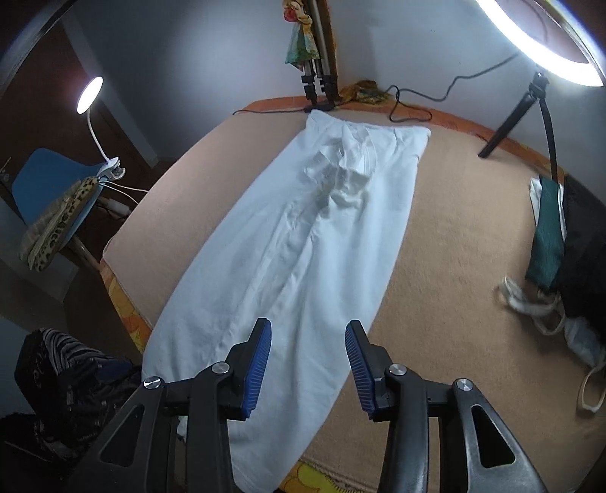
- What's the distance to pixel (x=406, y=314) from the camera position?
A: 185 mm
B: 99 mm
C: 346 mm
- A
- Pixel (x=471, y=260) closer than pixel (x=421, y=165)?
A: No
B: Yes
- B
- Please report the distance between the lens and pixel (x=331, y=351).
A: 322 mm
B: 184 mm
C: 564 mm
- B
